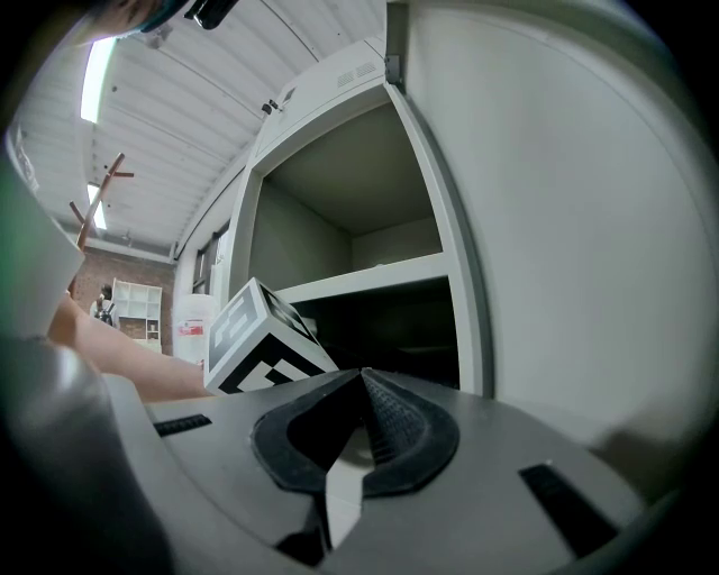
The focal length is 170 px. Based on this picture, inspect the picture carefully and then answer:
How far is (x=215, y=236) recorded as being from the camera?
2.303 meters

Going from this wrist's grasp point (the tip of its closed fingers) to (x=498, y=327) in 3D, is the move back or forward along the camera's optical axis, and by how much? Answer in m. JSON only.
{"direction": "back", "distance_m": 0.037}

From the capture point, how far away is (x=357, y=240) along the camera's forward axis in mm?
587

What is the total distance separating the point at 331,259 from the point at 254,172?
283 millimetres

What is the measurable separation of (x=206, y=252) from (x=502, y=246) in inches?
152.81

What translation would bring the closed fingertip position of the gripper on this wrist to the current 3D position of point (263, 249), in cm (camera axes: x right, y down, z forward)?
(-16.1, -11.5, 15.8)

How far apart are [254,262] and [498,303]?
0.981 ft

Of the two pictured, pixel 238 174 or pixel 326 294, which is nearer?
pixel 326 294

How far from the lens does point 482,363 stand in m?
0.069

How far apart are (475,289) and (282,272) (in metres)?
0.302

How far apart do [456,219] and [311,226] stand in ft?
1.245

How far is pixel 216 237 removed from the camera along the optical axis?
2308mm

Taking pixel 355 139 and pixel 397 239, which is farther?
pixel 397 239

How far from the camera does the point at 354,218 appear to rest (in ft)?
1.545

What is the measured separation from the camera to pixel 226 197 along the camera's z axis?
167.5 cm

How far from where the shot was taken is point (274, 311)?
4.11 inches

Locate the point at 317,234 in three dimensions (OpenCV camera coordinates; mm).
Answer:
(-113, -133, 419)

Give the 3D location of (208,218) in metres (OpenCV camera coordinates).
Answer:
(-2.324, -1.028, 1.964)

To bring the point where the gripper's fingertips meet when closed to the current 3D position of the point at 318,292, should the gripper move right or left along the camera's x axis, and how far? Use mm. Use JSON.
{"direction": "left", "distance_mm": 42}

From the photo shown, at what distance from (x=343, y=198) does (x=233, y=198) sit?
2.273 m

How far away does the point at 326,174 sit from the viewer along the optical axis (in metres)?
0.291

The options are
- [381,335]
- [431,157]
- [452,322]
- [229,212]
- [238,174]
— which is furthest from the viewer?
[229,212]

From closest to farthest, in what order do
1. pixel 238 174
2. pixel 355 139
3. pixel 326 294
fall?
1. pixel 326 294
2. pixel 355 139
3. pixel 238 174

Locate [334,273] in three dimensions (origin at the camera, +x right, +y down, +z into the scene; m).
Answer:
(-0.075, -0.034, 0.466)

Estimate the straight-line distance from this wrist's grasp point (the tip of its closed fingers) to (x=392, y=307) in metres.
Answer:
0.416

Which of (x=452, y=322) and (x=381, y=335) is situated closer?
(x=452, y=322)

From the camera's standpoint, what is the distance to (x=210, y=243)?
2.325m
